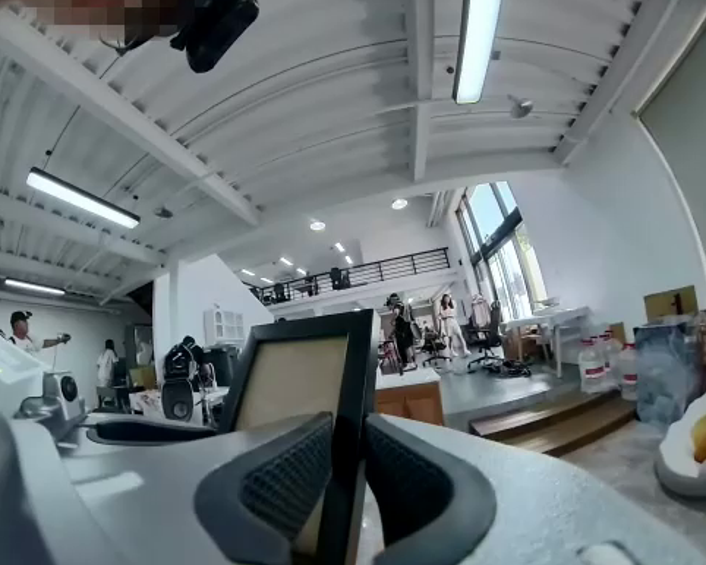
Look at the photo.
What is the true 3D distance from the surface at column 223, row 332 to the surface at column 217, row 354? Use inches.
around 68.2 in

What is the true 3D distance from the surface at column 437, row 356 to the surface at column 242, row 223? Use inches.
around 177.0 in

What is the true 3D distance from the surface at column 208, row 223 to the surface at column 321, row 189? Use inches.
around 59.1 in

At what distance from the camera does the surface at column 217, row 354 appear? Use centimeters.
around 264.4 cm

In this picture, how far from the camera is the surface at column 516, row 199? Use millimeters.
around 3157 mm

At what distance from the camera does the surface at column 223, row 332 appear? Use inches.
around 163.3 in

